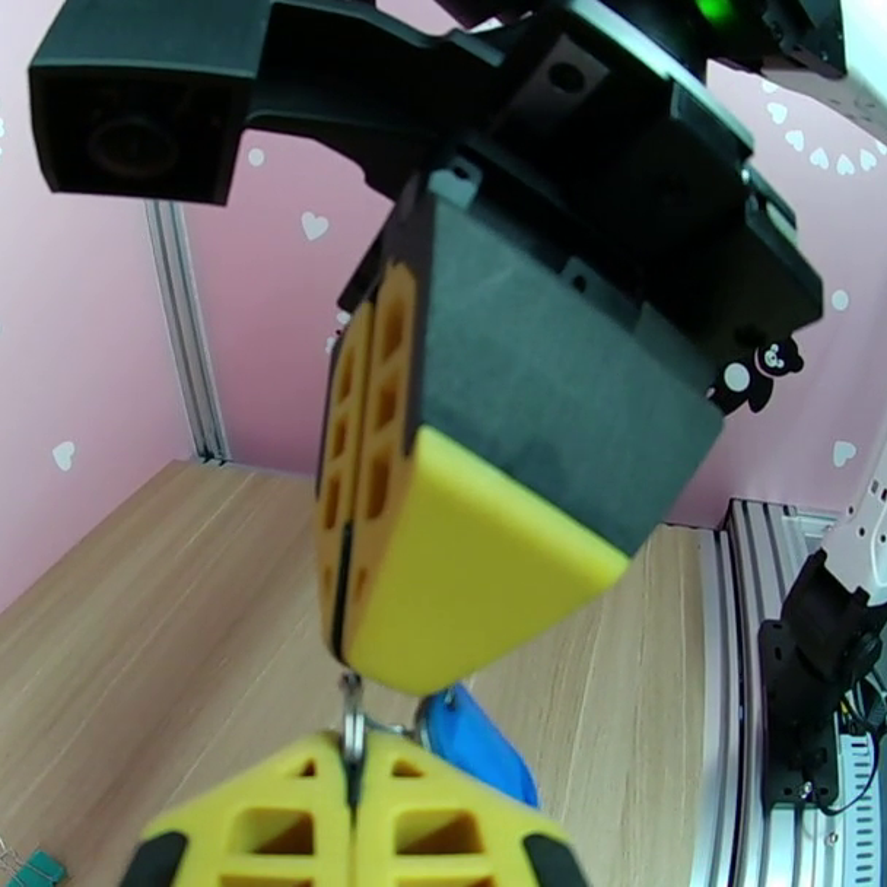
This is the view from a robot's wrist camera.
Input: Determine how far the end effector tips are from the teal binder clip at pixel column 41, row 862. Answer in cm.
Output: 39.7 centimeters
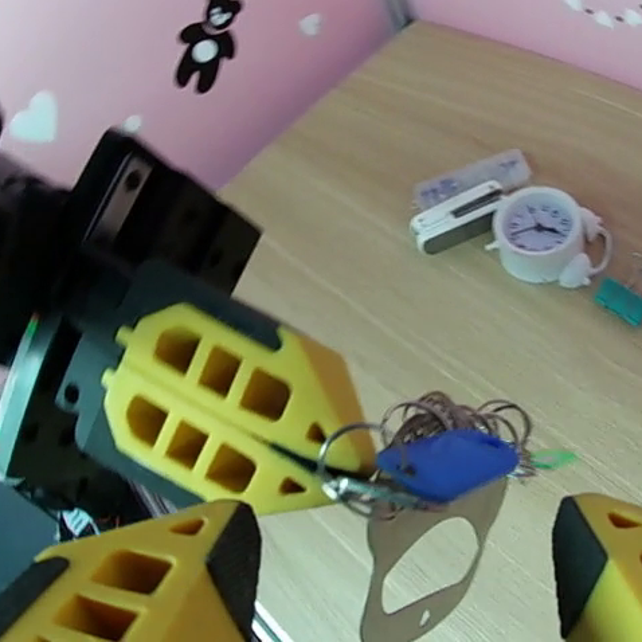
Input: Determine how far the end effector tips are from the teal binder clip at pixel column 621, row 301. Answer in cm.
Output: 43.4 centimeters
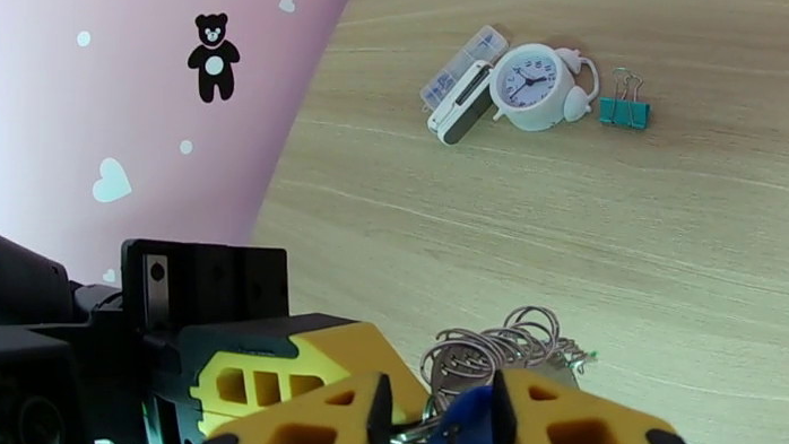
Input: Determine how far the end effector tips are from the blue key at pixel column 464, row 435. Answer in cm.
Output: 2.1 centimeters
